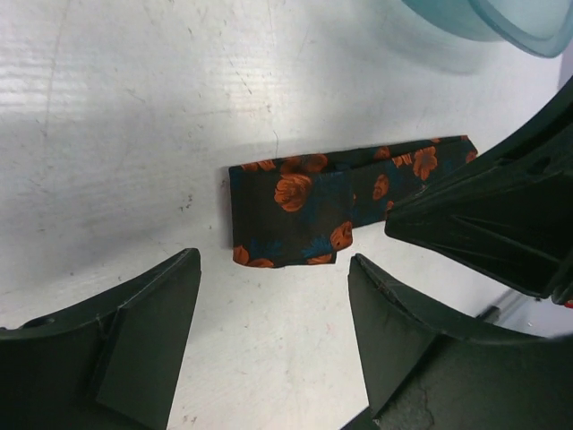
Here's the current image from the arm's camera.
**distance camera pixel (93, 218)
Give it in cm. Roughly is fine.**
18 cm

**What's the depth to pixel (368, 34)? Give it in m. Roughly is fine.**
0.27 m

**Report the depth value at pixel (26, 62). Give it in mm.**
150 mm

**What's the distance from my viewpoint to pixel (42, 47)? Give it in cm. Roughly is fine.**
15 cm

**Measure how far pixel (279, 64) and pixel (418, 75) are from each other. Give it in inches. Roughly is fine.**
6 in

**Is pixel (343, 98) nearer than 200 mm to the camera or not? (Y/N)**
N

